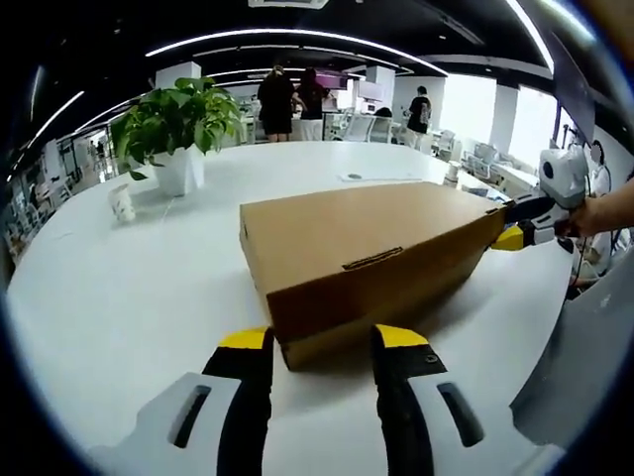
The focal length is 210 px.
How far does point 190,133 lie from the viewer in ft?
1.170

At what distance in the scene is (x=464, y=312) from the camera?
0.696 ft

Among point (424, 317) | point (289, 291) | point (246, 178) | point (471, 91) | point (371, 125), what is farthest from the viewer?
point (471, 91)

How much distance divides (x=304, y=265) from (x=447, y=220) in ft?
0.421

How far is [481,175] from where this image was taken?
279.3 centimetres

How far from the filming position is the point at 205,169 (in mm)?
624

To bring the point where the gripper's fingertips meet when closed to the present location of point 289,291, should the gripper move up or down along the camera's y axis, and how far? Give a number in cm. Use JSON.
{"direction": "up", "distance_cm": 2.5}

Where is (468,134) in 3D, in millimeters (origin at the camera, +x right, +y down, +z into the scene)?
(3624, -2569, 3896)

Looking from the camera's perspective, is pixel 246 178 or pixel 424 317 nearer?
pixel 424 317

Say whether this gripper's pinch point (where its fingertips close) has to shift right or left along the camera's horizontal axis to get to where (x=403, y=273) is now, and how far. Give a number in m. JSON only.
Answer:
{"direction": "right", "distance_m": 0.052}

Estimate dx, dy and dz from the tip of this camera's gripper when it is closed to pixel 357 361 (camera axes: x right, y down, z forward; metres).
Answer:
(0.033, 0.068, 0.047)

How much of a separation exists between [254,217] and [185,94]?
345mm

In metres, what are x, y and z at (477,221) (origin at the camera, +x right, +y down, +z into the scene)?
(0.141, -0.014, 0.155)

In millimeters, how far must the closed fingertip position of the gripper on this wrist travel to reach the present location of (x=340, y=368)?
84

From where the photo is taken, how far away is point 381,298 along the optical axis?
12.3 centimetres

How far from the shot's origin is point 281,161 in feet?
2.247

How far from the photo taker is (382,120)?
110.06 inches

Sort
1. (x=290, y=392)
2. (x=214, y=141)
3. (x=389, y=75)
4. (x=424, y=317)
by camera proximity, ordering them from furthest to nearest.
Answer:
(x=389, y=75) → (x=214, y=141) → (x=424, y=317) → (x=290, y=392)

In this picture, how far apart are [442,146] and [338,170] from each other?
15.539 ft

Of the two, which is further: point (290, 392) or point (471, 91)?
point (471, 91)

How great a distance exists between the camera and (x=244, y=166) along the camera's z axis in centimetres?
63.7

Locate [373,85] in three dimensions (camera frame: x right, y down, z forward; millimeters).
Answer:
(940, -2855, 3147)

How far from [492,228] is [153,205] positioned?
0.674 metres

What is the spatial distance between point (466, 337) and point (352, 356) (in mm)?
140

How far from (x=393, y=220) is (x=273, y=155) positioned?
714 mm

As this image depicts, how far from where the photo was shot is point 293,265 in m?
0.107

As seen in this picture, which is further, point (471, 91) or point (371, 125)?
point (471, 91)
